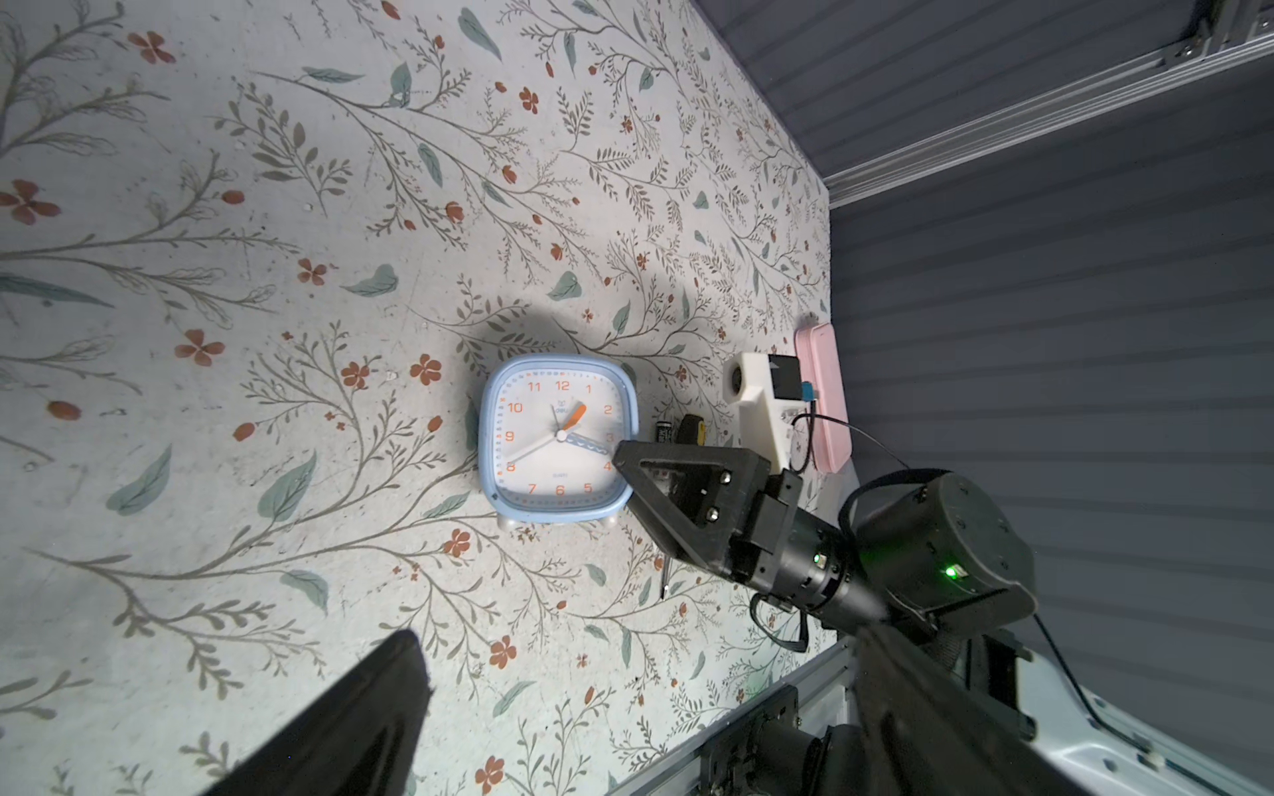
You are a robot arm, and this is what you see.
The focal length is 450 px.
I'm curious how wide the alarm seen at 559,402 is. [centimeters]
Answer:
Just about 8.7 cm.
